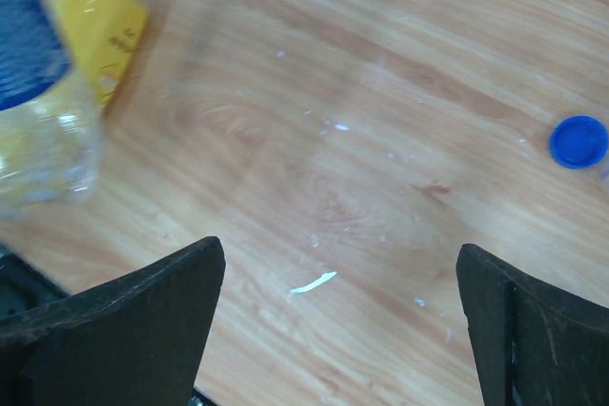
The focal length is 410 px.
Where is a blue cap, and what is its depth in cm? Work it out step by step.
Pixel: (579, 139)
Edge pixels: (579, 116), (579, 168)
Size in pixels = 168 − 116 = 52 px
True size ≈ 3.1 cm
Depth = focal length × true size / size in pixels = 410 × 3.1 / 52 = 24.4 cm
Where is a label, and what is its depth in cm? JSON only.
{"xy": [13, 57], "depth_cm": 15.2}
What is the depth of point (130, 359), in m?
0.089
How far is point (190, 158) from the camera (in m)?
0.295
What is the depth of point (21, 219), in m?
0.323
